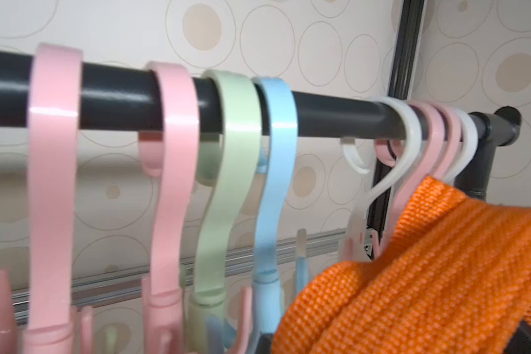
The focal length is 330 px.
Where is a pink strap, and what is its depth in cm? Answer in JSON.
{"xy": [53, 77], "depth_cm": 7.8}
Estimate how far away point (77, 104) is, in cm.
7.8
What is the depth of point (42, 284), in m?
0.087
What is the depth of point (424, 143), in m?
0.177
